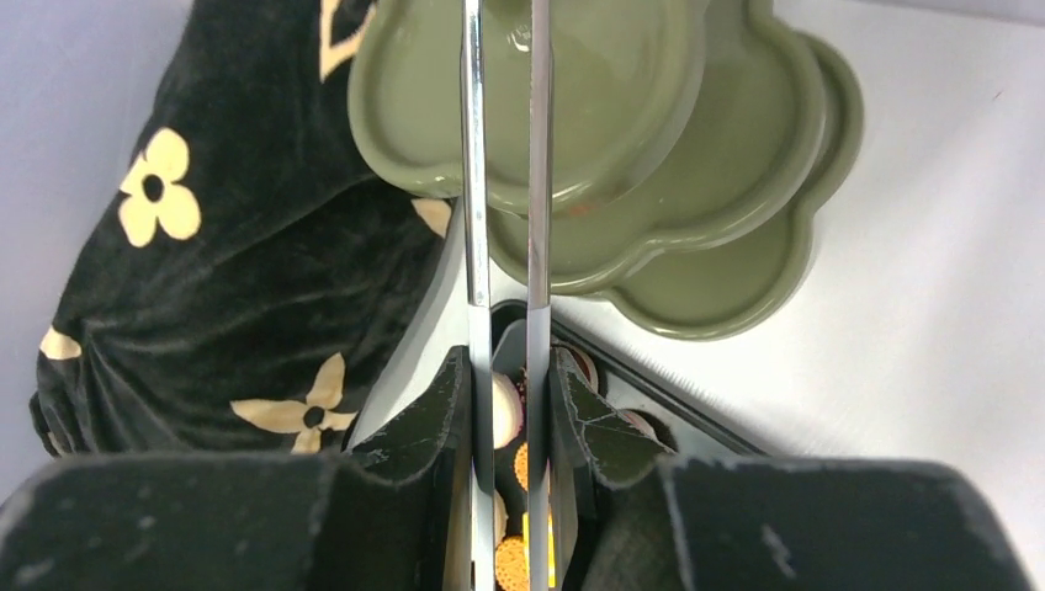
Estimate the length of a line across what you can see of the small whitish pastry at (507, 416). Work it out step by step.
Actual size ≈ 5.4 cm
Edges: (506, 376), (508, 442)
Apparent size = √((508 - 506)² + (442 - 376)²) = 66 px
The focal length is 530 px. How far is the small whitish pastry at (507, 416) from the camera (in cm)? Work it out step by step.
Distance = focal length · actual size / apparent size = 530 · 5.4 / 66 = 43.4 cm
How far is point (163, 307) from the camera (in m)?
0.45
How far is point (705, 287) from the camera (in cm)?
40.8
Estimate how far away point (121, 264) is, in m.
0.47
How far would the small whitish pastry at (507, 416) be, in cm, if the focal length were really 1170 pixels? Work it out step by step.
Distance = focal length · actual size / apparent size = 1170 · 5.4 / 66 = 95.7 cm
